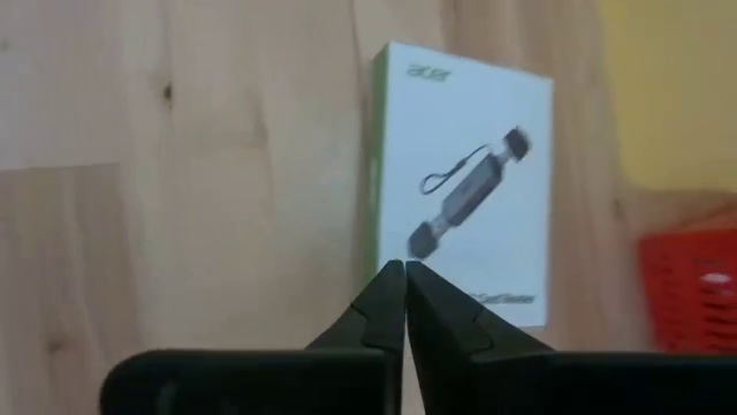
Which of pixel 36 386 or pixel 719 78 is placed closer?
pixel 36 386

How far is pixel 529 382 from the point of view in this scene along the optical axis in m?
0.04

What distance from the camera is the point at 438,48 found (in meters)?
0.18

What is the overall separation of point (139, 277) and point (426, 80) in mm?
132

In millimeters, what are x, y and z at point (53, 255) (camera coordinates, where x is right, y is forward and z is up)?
(-106, 124, -16)

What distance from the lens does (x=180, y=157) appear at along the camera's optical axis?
0.453 feet

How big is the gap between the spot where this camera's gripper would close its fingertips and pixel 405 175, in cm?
5.1

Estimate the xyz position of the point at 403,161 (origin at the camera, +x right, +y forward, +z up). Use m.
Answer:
(0.013, 0.149, 0.019)

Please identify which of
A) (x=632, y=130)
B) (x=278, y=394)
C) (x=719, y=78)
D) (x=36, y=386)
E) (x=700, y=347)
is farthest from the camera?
(x=719, y=78)

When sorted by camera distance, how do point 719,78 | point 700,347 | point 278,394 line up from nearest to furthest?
point 278,394
point 700,347
point 719,78

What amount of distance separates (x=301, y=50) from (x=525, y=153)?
0.11 metres

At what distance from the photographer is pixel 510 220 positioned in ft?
0.54

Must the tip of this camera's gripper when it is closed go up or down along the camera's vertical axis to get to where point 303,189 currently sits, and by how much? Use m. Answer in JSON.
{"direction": "up", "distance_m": 0.026}

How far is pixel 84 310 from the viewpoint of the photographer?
126 mm

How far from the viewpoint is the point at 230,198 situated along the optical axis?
143 millimetres

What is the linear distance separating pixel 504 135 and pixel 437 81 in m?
0.04

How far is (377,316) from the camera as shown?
0.07 metres

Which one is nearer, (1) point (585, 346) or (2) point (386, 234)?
(2) point (386, 234)

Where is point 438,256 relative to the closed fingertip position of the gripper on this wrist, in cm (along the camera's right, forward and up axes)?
(1.7, 4.3, -0.1)

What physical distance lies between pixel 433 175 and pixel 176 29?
0.11 m

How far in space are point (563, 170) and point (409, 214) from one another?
105mm

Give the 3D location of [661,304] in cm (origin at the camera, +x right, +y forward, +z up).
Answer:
(16.1, 20.3, -5.3)

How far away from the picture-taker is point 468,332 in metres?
0.06

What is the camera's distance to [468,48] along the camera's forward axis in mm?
183

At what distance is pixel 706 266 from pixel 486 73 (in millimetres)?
139

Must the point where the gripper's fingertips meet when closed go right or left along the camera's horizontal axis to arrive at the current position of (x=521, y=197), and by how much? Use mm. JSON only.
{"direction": "right", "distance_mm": 58}

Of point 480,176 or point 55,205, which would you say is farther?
point 480,176
